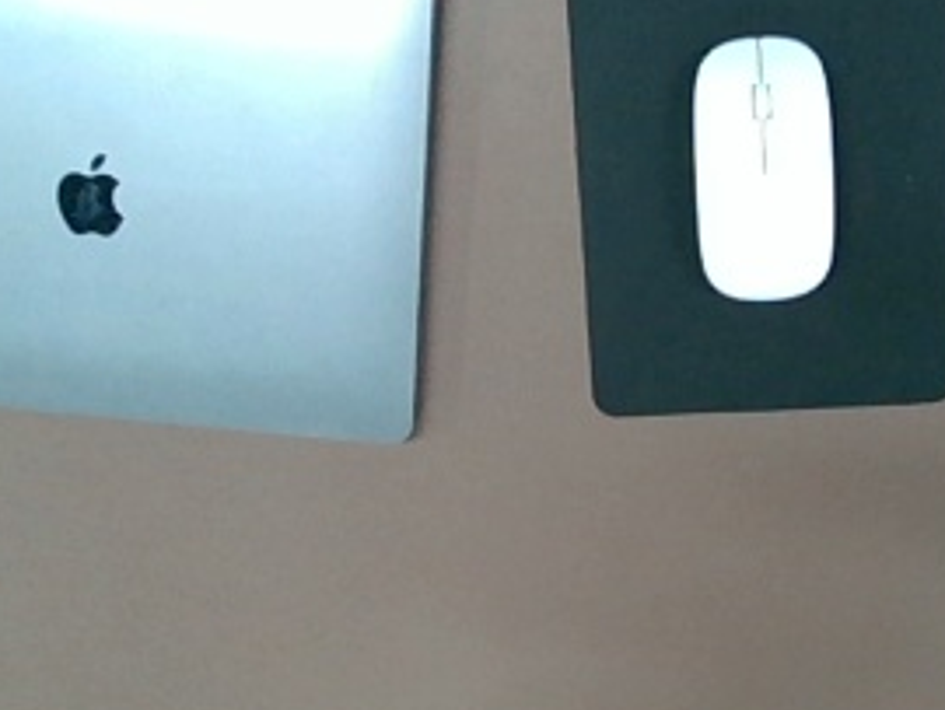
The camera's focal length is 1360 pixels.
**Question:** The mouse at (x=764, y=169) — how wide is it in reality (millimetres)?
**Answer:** 58 millimetres

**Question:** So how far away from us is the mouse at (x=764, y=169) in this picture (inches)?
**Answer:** 22.6 inches

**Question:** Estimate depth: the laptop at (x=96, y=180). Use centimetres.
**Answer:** 61.0 centimetres

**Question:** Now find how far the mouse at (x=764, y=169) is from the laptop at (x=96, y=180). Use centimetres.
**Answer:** 29.9 centimetres

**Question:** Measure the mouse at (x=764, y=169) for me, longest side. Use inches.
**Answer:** 4.4 inches

